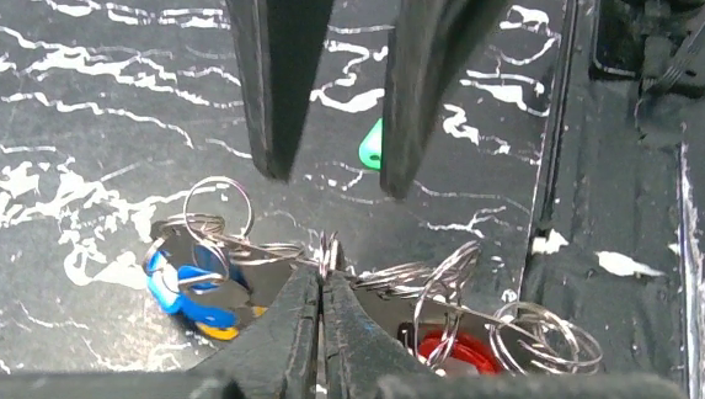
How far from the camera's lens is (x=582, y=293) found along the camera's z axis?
0.249 meters

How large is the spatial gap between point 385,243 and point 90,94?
213 millimetres

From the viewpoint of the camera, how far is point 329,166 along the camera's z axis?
293 mm

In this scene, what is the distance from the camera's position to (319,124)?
0.312 metres

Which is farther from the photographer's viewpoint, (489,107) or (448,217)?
(489,107)

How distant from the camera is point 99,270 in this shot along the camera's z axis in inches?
10.03

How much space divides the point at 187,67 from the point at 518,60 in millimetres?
212

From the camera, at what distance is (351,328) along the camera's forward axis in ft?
0.321

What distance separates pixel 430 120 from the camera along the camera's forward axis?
0.387 ft

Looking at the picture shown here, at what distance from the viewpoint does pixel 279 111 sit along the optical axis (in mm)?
130

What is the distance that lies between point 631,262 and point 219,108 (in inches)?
9.41

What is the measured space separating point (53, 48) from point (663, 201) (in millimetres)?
390

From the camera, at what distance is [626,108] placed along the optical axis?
0.320 meters

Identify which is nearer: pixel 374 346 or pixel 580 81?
pixel 374 346

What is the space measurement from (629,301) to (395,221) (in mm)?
114

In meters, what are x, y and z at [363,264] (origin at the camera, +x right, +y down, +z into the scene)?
(0.005, 0.031, 0.256)

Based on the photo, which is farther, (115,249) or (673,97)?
(673,97)

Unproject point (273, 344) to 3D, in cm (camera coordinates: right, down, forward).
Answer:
(-1.3, 2.4, 8.9)

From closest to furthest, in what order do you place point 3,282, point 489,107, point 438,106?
point 438,106
point 3,282
point 489,107

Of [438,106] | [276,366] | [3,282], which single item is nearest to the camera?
[276,366]

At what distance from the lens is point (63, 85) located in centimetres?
33.5

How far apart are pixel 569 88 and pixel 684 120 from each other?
0.213ft

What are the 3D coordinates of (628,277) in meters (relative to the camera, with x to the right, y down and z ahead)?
(0.130, 0.037, 0.254)
